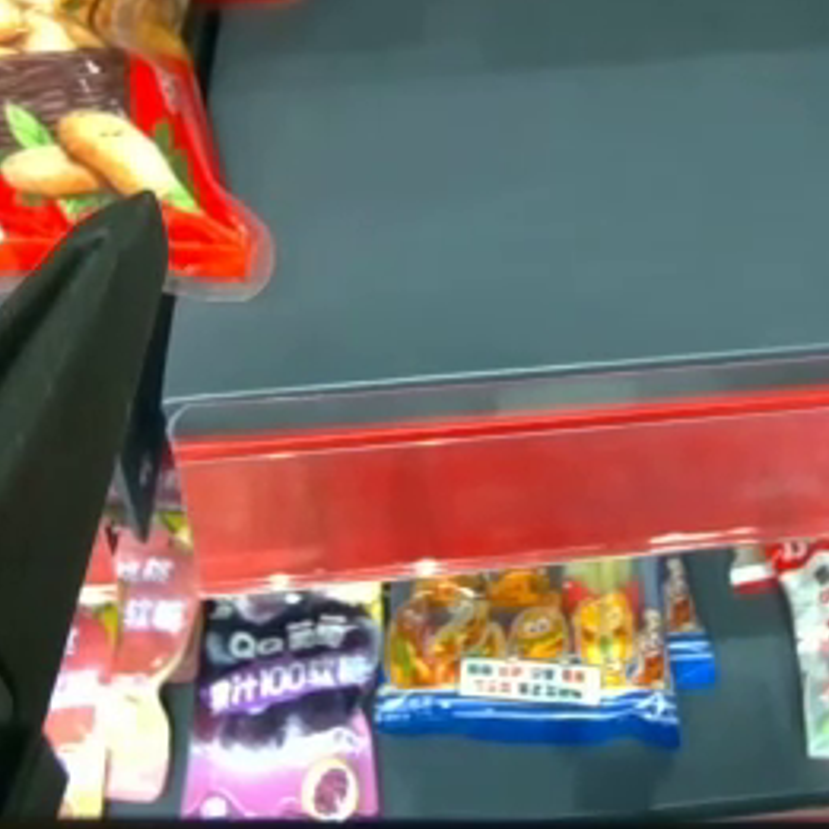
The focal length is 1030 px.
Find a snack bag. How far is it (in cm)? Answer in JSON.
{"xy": [522, 646], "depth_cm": 53.9}
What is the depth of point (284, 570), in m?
0.245
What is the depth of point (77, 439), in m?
0.099
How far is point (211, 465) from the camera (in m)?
0.230
